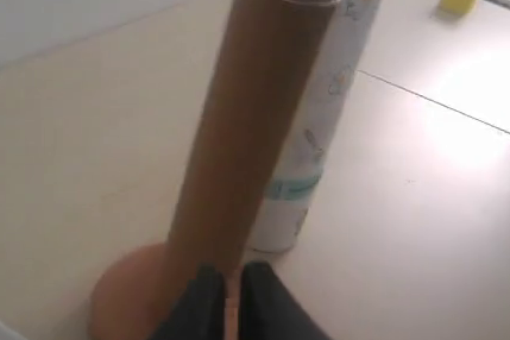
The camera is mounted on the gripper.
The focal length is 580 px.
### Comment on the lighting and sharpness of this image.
The image is soft and blurry, with a bright glare on the surface at the right.

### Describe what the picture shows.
A tall brown cylinder stands by a round pinkish-orange object and a white patterned cylinder with a teal band on a pale surface, with dark gripper fingers at the bottom edge.

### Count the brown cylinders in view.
One

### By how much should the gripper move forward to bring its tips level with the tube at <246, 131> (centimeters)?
approximately 19.4 centimetres

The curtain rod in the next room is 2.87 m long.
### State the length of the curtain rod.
2.87 m

